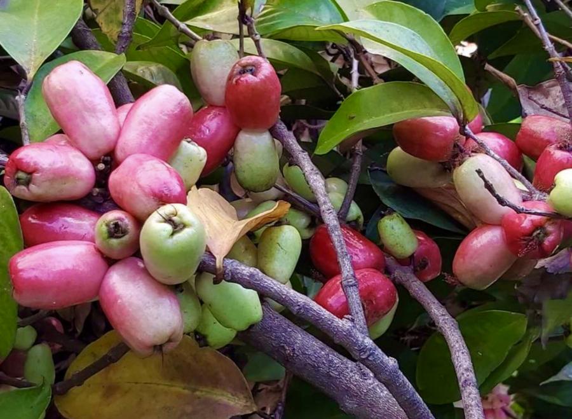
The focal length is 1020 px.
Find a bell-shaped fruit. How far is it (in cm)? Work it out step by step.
Location: (141, 308)
Opposite edges: (112, 266), (169, 349)
Span in pixels = sqrt((169 - 112)^2 + (349 - 266)^2) = 101 px
Physical span: about 3.3 cm
Distance from the camera = focal length * physical span / span in pixels = 1020 * 3.3 / 101 = 33.3 cm
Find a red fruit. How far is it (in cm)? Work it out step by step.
Location: (56, 274)
Opposite edges: (12, 282), (106, 266)
Span in pixels = sqrt((106 - 12)^2 + (282 - 266)^2) = 95 px
Physical span: about 3.1 cm
Distance from the camera = focal length * physical span / span in pixels = 1020 * 3.1 / 95 = 33.3 cm
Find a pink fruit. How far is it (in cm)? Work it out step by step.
Location: (82, 108)
Opposite edges: (58, 66), (108, 152)
Span in pixels = sqrt((108 - 58)^2 + (152 - 66)^2) = 99 px
Physical span: about 3.6 cm
Distance from the camera = focal length * physical span / span in pixels = 1020 * 3.6 / 99 = 37.1 cm
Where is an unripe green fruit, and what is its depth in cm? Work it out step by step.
Location: (229, 302)
Opposite edges: (195, 281), (259, 320)
Span in pixels = sqrt((259 - 195)^2 + (320 - 281)^2) = 75 px
Physical span: about 2.7 cm
Distance from the camera = focal length * physical span / span in pixels = 1020 * 2.7 / 75 = 36.7 cm
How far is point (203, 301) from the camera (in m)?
0.367
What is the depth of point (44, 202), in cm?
35.4
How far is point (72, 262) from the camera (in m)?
0.336
